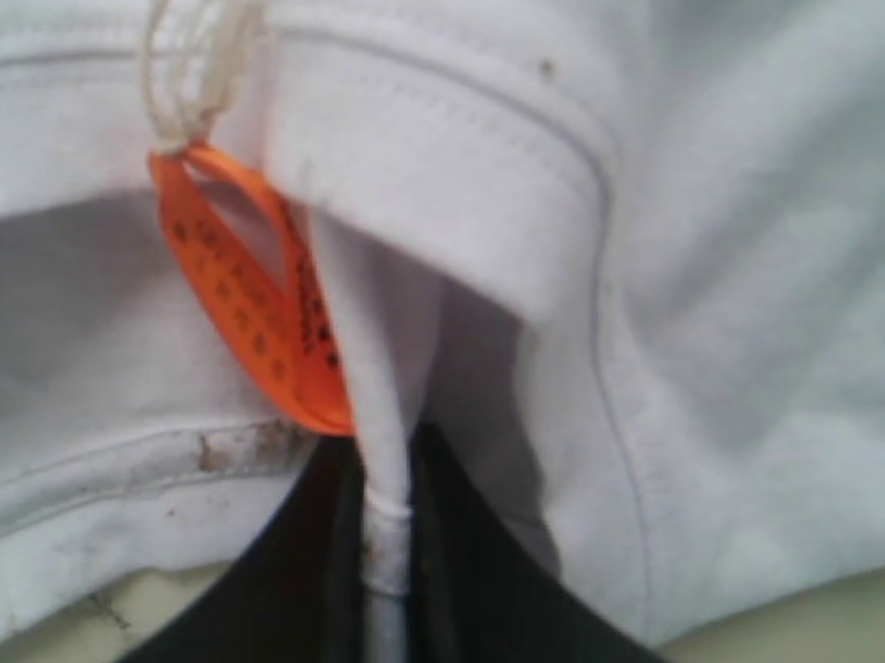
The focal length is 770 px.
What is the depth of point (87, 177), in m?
0.11
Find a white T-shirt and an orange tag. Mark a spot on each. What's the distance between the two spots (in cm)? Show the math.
White T-shirt: pixel (690, 82), depth: about 11.4 cm
Orange tag: pixel (277, 329), depth: about 10.8 cm
Offset in the image plane: about 7.0 cm
Depth offset = 11.4 - 10.8 = 0.6 cm
Distance = sqrt(offset in the image plane^2 + depth offset^2) = sqrt(7.0^2 + 0.6^2) = 7.0 cm
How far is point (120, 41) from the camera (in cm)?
10.9
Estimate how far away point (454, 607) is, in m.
0.07
